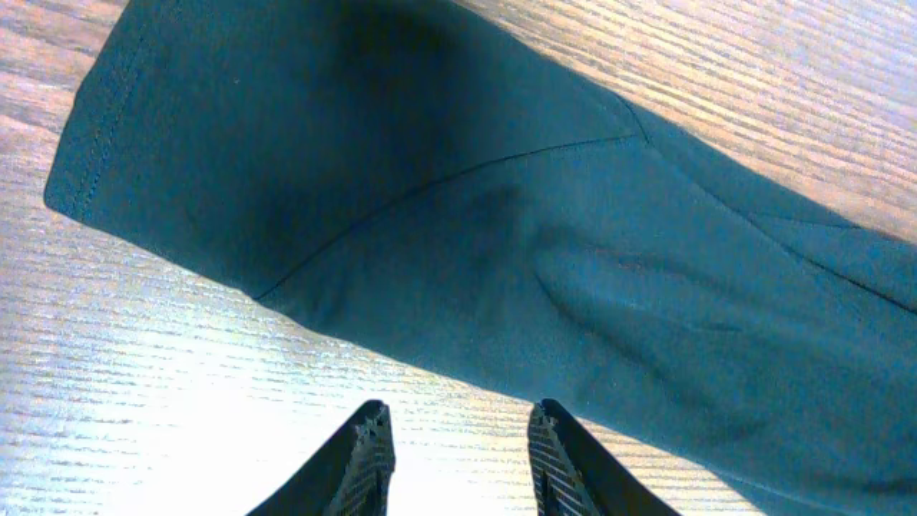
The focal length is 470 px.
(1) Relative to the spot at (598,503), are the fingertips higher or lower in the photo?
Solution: Higher.
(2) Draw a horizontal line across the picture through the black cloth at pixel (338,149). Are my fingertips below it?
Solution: Yes.
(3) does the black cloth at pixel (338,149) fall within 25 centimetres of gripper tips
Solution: Yes.
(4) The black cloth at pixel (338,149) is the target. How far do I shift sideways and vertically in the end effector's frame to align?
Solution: Left 4.6 centimetres and up 3.2 centimetres.
